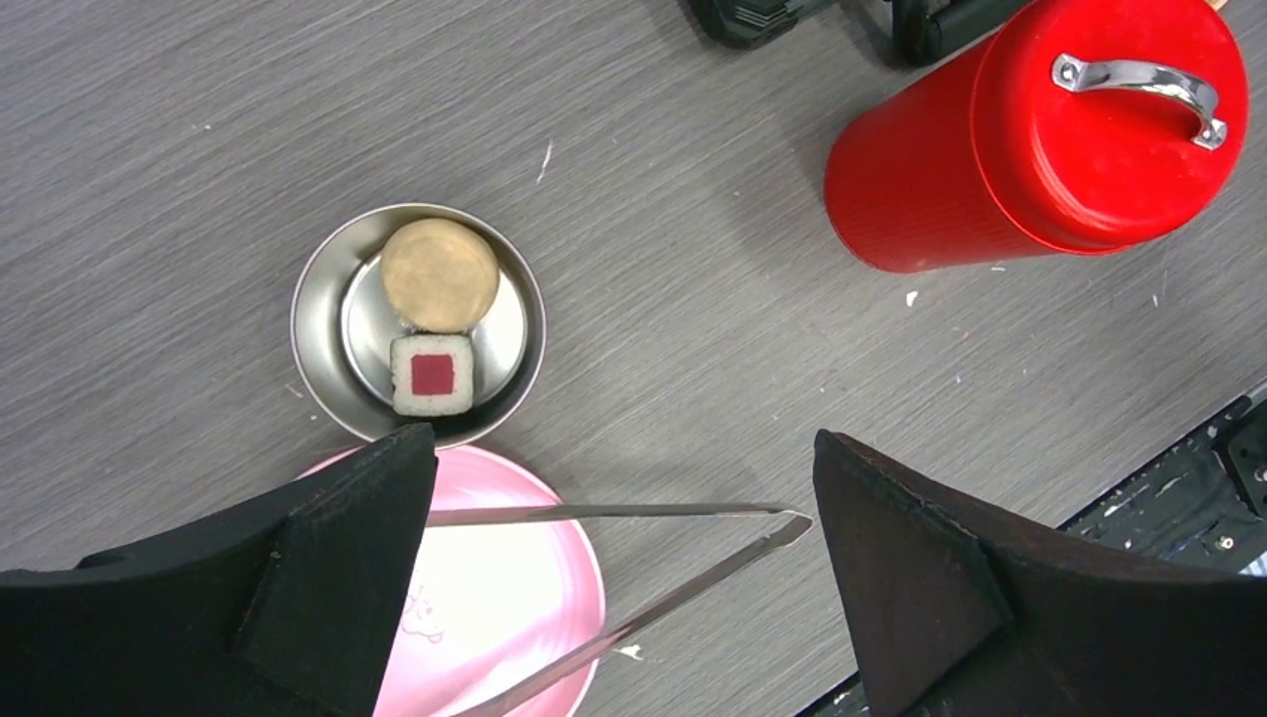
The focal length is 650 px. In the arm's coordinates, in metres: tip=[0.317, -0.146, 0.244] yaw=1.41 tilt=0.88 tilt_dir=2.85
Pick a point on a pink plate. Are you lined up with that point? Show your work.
Pink plate: at (504, 604)
Going straight down, the gripper lands at: (563, 391)
Error right in the image ≈ -0.034 m
Error up in the image ≈ -0.122 m
Image right, in the arm's axes = (cos(yaw), sin(yaw)) = (cos(1.41), sin(1.41)) = (0.160, 0.987)
Image up, in the arm's axes = (-sin(yaw), cos(yaw)) = (-0.987, 0.160)
Move = error right · image right + error up · image up = -0.034 · (0.160, 0.987) + (-0.122) · (-0.987, 0.160) = (0.115, -0.053) m
Goal = tip + move = (0.317, -0.146) + (0.115, -0.053) = (0.432, -0.199) m
Distance to move = √(0.115² + (-0.053)²) = 0.127 m
Lined up (within 0.02 m)? 0.127 ≥ 0.02, so no
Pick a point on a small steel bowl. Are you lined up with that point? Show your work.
Small steel bowl: at (345, 321)
Going straight down, the gripper lands at: (563, 391)
Error right in the image ≈ -0.117 m
Error up in the image ≈ 0.038 m
Image right, in the arm's axes = (cos(yaw), sin(yaw)) = (cos(1.41), sin(1.41)) = (0.160, 0.987)
Image up, in the arm's axes = (-sin(yaw), cos(yaw)) = (-0.987, 0.160)
Move = error right · image right + error up · image up = -0.117 · (0.160, 0.987) + 0.038 · (-0.987, 0.160) = (-0.056, -0.109) m
Goal = tip + move = (0.317, -0.146) + (-0.056, -0.109) = (0.261, -0.255) m
Distance to move = √((-0.056)² + (-0.109)²) = 0.123 m
Lined up (within 0.02 m)? 0.123 ≥ 0.02, so no
